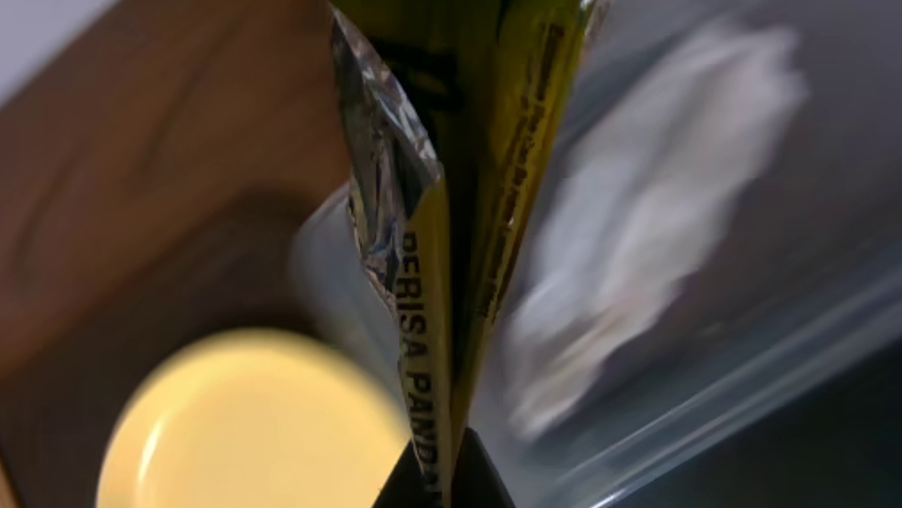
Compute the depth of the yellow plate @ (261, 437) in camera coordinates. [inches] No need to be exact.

12in.

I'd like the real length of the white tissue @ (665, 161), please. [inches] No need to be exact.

8in.

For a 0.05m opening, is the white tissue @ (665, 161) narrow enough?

Nope.

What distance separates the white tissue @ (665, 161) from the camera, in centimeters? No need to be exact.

26cm.

